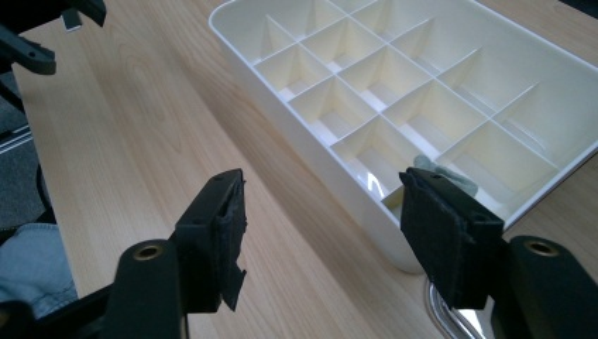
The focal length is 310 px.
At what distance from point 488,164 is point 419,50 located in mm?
146

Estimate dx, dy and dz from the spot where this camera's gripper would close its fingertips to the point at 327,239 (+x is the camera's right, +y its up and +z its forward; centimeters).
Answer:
(1.5, -5.1, 14.0)

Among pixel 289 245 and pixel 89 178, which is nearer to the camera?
pixel 289 245

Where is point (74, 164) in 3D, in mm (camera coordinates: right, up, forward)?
(-229, 5, 310)

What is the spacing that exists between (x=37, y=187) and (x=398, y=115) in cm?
125.2

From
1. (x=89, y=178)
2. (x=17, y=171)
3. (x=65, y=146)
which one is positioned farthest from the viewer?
(x=17, y=171)

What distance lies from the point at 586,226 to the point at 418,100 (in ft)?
0.540

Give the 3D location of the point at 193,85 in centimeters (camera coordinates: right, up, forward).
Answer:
(-12.0, 9.6, 35.1)

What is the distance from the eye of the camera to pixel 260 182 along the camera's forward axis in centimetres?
28.3

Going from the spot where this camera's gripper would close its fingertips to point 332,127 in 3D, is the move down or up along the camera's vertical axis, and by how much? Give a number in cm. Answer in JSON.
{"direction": "up", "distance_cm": 4.7}

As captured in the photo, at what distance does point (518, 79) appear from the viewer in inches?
10.59

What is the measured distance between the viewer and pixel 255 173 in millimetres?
288

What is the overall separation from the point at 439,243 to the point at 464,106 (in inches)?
8.69

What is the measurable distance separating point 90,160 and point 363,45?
30.5 cm

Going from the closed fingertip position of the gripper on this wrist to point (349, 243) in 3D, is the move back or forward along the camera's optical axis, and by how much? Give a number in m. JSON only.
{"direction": "forward", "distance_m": 0.137}

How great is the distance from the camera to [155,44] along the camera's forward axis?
0.392 meters

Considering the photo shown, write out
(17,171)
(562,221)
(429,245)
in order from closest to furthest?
(429,245) < (562,221) < (17,171)

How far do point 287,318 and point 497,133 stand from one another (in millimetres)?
219

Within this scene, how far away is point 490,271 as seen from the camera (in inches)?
2.71

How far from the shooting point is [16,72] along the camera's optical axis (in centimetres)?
38.8

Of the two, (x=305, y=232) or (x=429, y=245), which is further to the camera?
(x=305, y=232)

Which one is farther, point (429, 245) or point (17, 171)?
point (17, 171)

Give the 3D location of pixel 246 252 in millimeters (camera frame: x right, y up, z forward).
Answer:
(-43, -68, 252)

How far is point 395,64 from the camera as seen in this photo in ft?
0.968

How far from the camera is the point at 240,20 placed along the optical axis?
0.306m

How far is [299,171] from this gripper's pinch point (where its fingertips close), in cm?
17.3

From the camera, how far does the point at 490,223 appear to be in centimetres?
6.6
